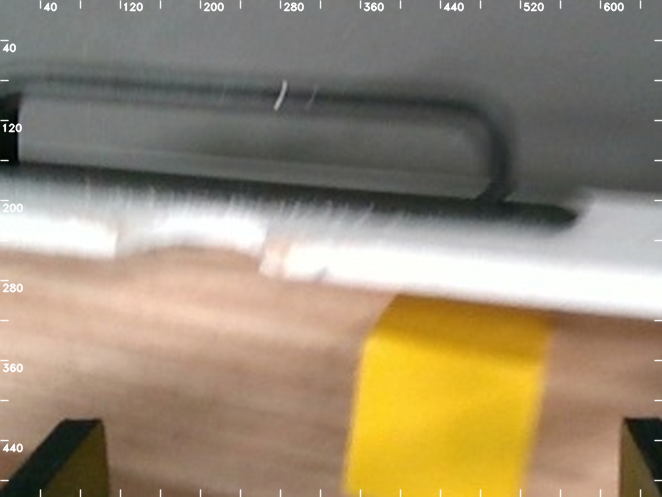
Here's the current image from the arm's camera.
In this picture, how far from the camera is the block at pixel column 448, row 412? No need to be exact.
241 mm
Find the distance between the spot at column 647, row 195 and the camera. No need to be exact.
372 mm
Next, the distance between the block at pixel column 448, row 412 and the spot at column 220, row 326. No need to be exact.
96 mm
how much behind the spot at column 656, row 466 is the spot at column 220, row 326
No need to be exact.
173 mm
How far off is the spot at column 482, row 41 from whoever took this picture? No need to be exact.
371 mm
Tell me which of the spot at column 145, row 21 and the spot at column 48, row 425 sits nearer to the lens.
the spot at column 48, row 425
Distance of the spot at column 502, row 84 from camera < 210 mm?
no
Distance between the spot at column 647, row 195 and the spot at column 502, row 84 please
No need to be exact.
80 mm
